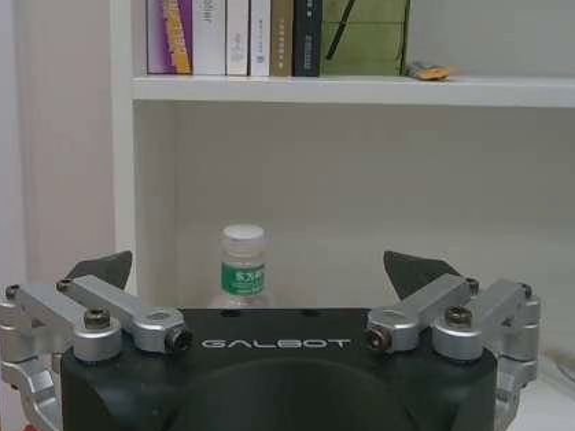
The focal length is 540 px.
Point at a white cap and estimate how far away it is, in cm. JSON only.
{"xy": [243, 239], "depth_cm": 48.9}
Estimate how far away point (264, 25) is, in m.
0.49
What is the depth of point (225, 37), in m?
0.50
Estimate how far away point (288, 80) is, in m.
0.47
